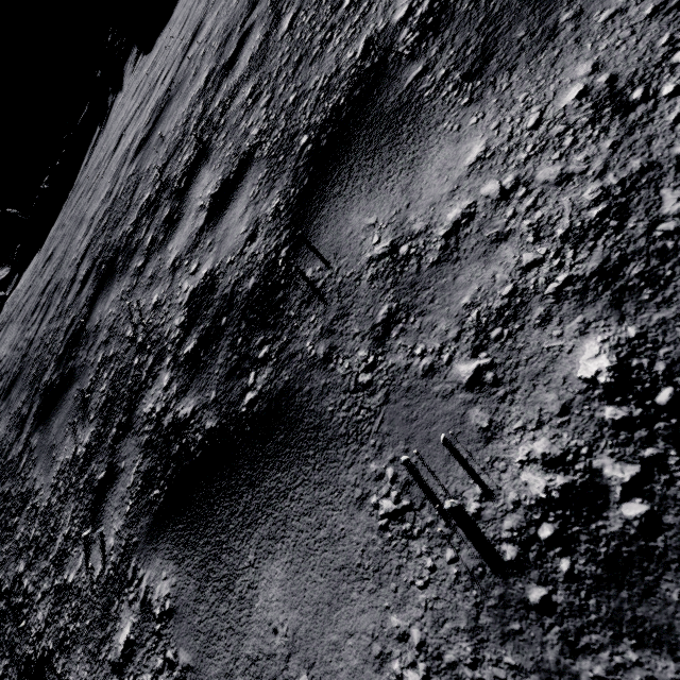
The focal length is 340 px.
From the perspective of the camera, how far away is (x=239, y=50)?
3.34 m

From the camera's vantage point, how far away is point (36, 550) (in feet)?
10.1

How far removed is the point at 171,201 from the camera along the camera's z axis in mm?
3418

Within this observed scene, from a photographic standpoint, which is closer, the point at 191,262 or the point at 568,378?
the point at 568,378

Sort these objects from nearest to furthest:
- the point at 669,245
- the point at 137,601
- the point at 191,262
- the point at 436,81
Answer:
the point at 669,245 → the point at 436,81 → the point at 137,601 → the point at 191,262

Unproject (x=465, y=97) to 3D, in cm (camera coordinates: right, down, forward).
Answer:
(45, -87, 122)

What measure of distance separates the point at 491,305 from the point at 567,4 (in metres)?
0.98

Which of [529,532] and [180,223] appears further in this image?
[180,223]

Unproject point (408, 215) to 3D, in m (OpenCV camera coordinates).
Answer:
(0.25, -0.46, 1.24)

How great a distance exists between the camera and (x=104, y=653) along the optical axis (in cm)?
178

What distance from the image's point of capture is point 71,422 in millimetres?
3549

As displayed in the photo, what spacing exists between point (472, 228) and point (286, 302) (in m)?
0.88

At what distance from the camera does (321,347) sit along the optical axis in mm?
1349

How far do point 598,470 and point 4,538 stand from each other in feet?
19.1

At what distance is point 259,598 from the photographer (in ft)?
3.91

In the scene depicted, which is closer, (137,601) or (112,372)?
(137,601)

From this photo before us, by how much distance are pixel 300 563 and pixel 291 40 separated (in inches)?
128

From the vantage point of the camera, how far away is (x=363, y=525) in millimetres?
1007

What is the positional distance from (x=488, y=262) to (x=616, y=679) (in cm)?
90

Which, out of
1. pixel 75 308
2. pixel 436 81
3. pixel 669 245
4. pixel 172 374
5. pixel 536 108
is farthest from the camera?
pixel 75 308

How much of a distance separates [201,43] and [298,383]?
573cm

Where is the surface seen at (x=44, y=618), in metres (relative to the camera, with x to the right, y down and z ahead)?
(-2.18, 2.06, 2.51)

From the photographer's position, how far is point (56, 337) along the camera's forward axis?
542 cm
